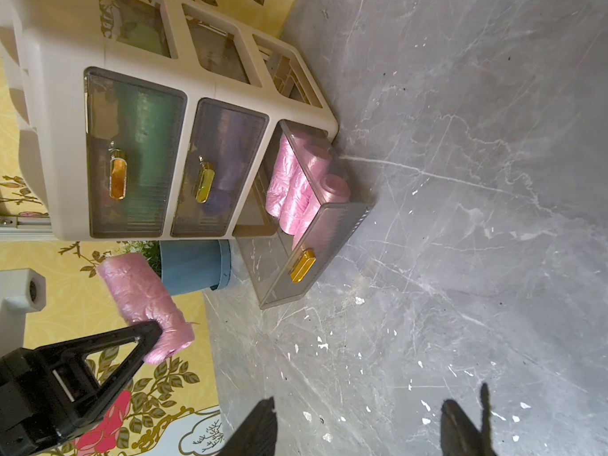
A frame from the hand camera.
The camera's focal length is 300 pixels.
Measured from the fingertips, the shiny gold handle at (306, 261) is 9 inches away.
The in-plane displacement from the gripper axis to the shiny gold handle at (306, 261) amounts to 2 inches to the left and 3 inches down.
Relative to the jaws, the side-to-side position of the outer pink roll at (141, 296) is 7 inches to the left.
